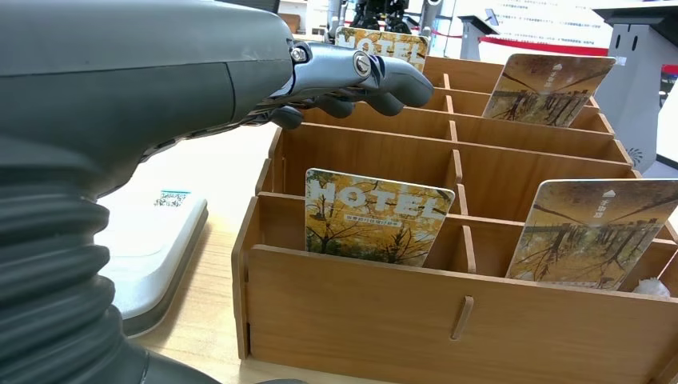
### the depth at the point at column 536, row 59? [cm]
about 18.7 centimetres

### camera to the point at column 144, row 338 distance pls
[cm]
about 19.0 centimetres

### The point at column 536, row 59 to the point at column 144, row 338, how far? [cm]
about 26.4 centimetres

